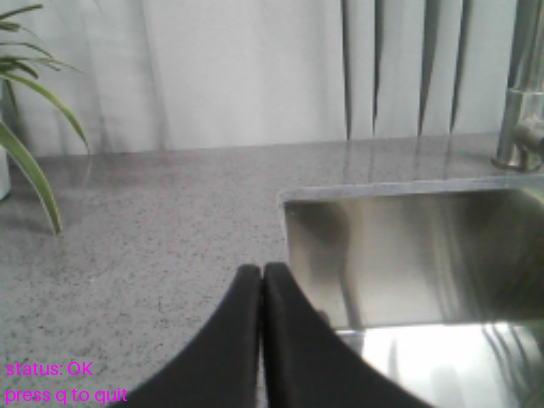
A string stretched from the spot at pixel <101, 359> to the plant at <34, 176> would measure 217 millimeters.
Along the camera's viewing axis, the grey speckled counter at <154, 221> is 435 millimeters out.
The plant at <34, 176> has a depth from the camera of 402 millimeters.
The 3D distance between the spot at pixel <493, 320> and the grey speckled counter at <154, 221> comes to 476 millimeters.
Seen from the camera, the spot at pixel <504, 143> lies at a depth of 512 millimeters.
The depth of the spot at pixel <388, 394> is 60 millimeters.
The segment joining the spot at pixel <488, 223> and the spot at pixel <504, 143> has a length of 101 millimeters.
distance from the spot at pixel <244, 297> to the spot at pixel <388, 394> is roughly 40 millimeters
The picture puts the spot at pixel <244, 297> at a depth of 93 millimeters.
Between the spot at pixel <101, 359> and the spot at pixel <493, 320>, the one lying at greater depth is the spot at pixel <493, 320>.
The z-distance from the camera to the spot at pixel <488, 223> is 528 millimeters.
